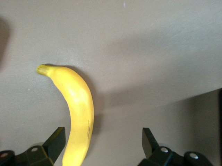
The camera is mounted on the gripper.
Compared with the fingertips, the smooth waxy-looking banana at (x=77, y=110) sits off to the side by 1.6 inches left.
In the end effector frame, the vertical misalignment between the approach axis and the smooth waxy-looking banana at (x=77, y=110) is 0.8 inches up.
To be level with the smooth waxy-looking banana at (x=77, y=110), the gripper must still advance 1.5 inches.
